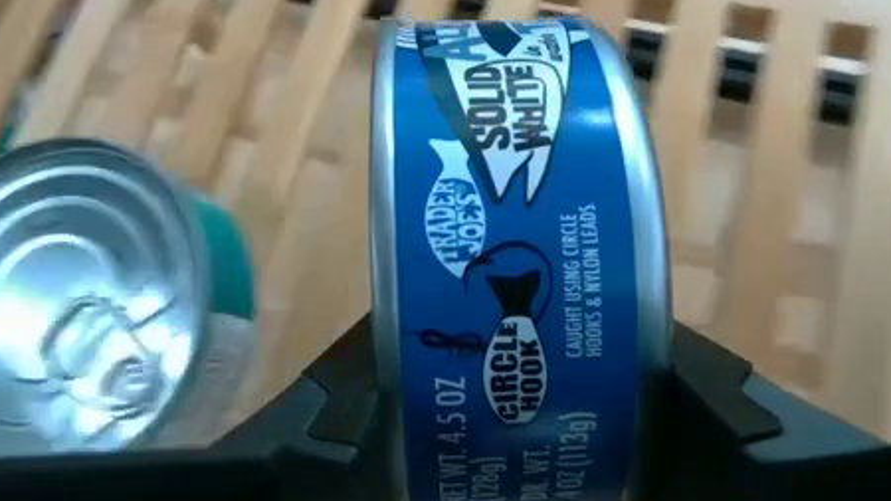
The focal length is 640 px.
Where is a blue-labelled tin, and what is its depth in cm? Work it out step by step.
Pixel: (519, 238)
Edge pixels: (373, 281), (667, 269)
Size in the image = √((667 − 373)² + (281 − 269)²) = 294 px
Actual size ≈ 3.4 cm
Depth = focal length × actual size / size in the image = 640 × 3.4 / 294 = 7.4 cm
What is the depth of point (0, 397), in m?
0.15
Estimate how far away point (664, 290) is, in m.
0.07
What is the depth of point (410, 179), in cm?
7.5
